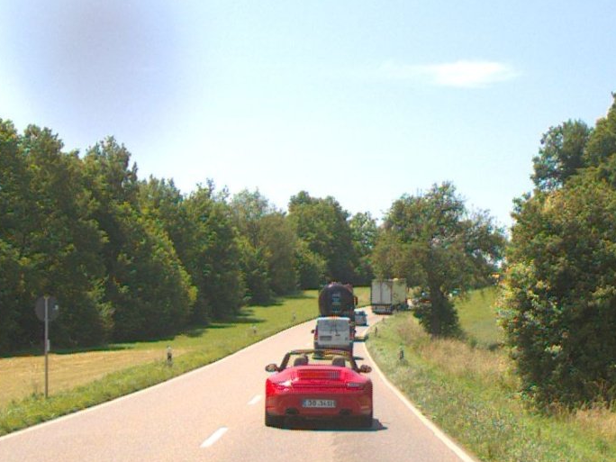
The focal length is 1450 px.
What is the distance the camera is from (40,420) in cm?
2741

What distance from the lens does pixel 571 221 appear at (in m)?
33.7

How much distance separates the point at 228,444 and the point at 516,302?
1491 centimetres

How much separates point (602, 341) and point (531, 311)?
5.91 ft

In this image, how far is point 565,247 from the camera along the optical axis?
113 feet

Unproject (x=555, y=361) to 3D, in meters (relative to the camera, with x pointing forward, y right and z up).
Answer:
(33.92, 5.81, -2.92)

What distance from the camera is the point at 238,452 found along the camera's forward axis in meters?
19.3

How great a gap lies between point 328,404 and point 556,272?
11801 mm

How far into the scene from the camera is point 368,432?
2321 cm

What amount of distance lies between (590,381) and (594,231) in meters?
3.30

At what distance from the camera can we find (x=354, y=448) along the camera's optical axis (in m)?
20.3

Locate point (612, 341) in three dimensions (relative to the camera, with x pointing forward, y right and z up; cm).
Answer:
(3373, 714, -246)

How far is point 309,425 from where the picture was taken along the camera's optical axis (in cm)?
2510

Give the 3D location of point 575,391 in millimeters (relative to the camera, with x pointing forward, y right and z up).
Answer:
(33164, 6165, -3514)

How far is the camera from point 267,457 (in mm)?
18545

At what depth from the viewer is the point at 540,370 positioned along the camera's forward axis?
34676 millimetres
